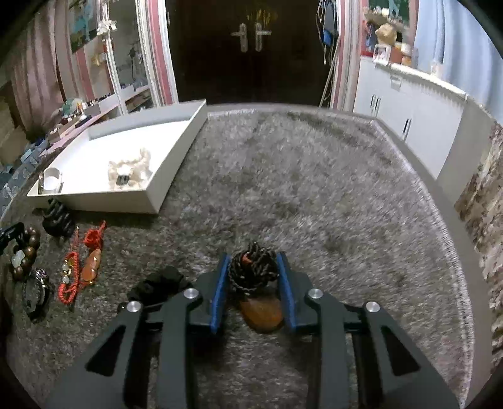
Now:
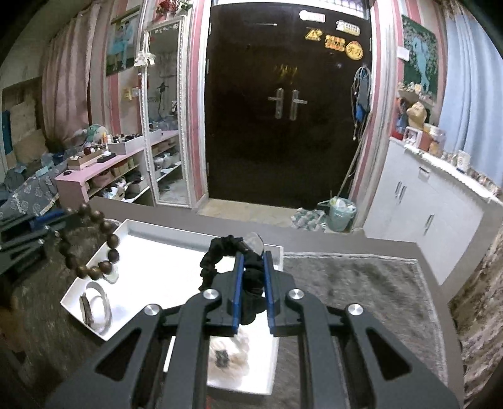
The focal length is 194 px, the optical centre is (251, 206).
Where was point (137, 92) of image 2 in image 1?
[103, 57]
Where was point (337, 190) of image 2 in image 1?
hidden
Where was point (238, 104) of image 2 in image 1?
[203, 45]
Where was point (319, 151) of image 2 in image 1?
[291, 76]
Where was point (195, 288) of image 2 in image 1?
[129, 148]
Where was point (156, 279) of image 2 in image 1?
[102, 153]
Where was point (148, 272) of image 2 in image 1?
[98, 152]
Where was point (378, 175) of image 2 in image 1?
[353, 94]
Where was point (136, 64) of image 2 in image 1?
[98, 32]
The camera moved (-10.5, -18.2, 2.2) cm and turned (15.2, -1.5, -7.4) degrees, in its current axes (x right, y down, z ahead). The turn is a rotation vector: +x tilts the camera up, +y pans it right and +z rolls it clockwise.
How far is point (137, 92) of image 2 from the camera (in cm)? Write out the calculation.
In image 1: (103, 57)
Lens distortion: too large to triangulate
Depth ≈ 122.0 cm
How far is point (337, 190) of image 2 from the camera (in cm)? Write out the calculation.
In image 1: hidden, so can't triangulate
Depth ≈ 176.3 cm
